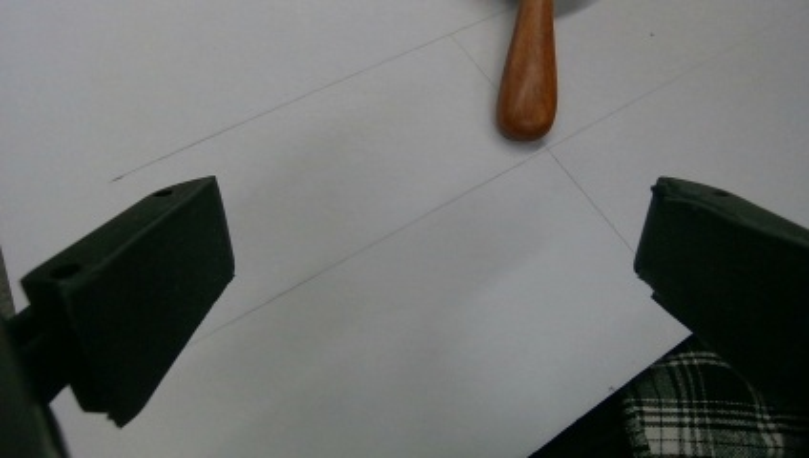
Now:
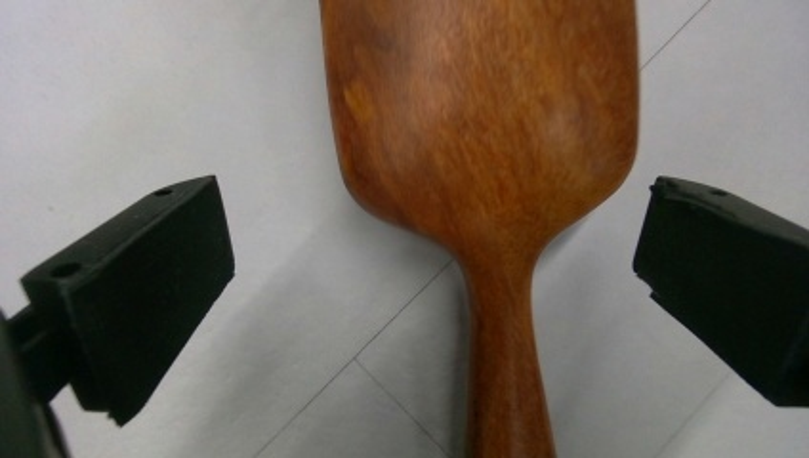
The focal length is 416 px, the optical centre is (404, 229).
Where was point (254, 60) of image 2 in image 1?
out of view
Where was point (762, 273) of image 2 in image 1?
on the gripper
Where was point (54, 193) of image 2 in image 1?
out of view
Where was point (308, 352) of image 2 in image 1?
[427, 27]
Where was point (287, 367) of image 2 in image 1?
[414, 30]
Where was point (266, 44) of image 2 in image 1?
out of view
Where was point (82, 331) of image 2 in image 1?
on the gripper
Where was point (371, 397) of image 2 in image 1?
[456, 52]
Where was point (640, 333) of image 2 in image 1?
[613, 60]
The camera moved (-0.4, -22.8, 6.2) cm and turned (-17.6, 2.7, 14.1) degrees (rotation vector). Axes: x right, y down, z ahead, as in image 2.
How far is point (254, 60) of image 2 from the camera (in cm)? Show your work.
Same point in image 1: out of view, so can't triangulate
Depth: about 14.4 cm
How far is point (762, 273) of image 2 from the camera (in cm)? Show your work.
Same point in image 1: it moves with the camera, so can't triangulate
Depth: about 6.3 cm
